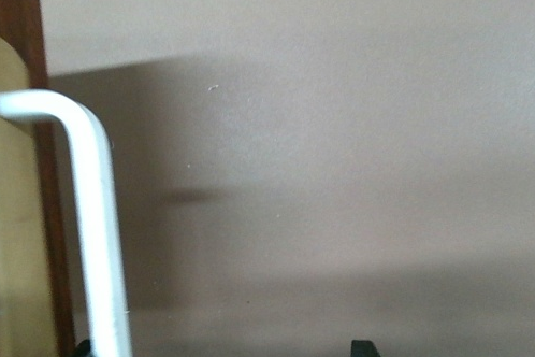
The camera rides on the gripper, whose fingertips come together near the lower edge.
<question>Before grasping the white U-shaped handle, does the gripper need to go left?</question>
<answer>yep</answer>
